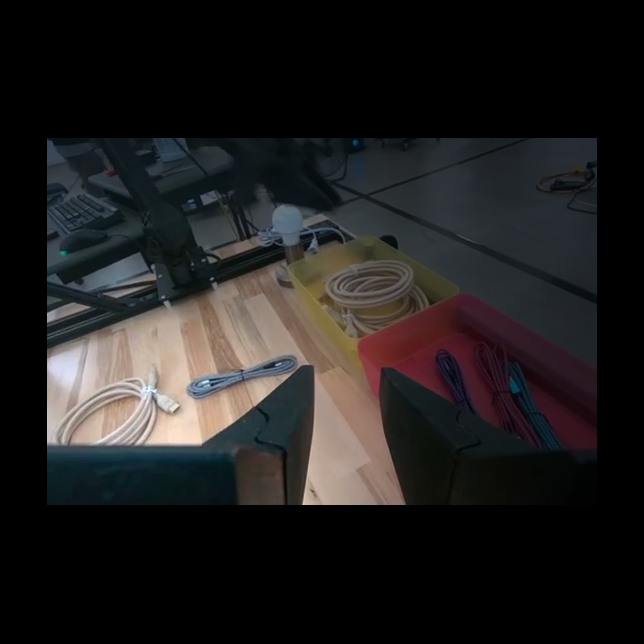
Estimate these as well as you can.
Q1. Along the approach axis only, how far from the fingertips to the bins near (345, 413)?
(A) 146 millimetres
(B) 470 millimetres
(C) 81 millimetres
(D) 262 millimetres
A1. D

